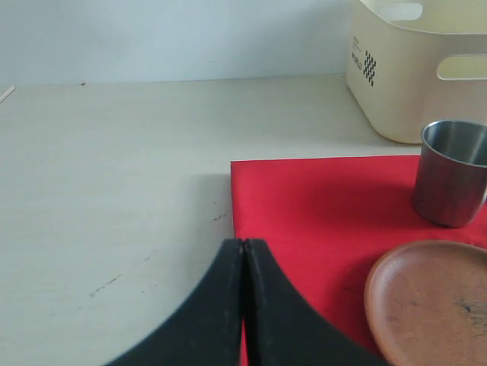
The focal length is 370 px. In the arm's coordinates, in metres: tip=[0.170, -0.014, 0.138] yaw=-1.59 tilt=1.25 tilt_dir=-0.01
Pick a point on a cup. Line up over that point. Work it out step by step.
Cup: at (450, 188)
Spot straight below the gripper: below the image
Error right in the image ≈ 0.175 m
Error up in the image ≈ 0.166 m
Image right, in the arm's axes = (cos(yaw), sin(yaw)) = (cos(-1.59), sin(-1.59)) = (-0.019, -1.000)
Image up, in the arm's axes = (-sin(yaw), cos(yaw)) = (1.000, -0.019)
Move = error right × image right + error up × image up = 0.175 × (-0.019, -1.000) + 0.166 × (1.000, -0.019) = (0.163, -0.178) m
Goal = tip + move = (0.170, -0.014) + (0.163, -0.178) = (0.333, -0.192) m
Distance to move = √(0.163² + (-0.178)²) = 0.241 m
Lined up to begin with (within 0.02 m)? 0.241 ≥ 0.02, so no
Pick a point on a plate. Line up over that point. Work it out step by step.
Plate: at (427, 287)
Spot straight below the gripper: below the image
Error right in the image ≈ 0.135 m
Error up in the image ≈ 0.093 m
Image right, in the arm's axes = (cos(yaw), sin(yaw)) = (cos(-1.59), sin(-1.59)) = (-0.019, -1.000)
Image up, in the arm's axes = (-sin(yaw), cos(yaw)) = (1.000, -0.019)
Move = error right × image right + error up × image up = 0.135 × (-0.019, -1.000) + 0.093 × (1.000, -0.019) = (0.090, -0.137) m
Goal = tip + move = (0.170, -0.014) + (0.090, -0.137) = (0.260, -0.151) m
Distance to move = √(0.090² + (-0.137)²) = 0.164 m
Lined up to begin with (within 0.02 m)? 0.164 ≥ 0.02, so no
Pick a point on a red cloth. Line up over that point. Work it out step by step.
Red cloth: at (329, 215)
Spot straight below the gripper: below the image
Error right in the image ≈ 0.080 m
Error up in the image ≈ 0.181 m
Image right, in the arm's axes = (cos(yaw), sin(yaw)) = (cos(-1.59), sin(-1.59)) = (-0.019, -1.000)
Image up, in the arm's axes = (-sin(yaw), cos(yaw)) = (1.000, -0.019)
Move = error right × image right + error up × image up = 0.080 × (-0.019, -1.000) + 0.181 × (1.000, -0.019) = (0.179, -0.083) m
Goal = tip + move = (0.170, -0.014) + (0.179, -0.083) = (0.349, -0.097) m
Distance to move = √(0.179² + (-0.083)²) = 0.197 m
Lined up to begin with (within 0.02 m)? 0.197 ≥ 0.02, so no
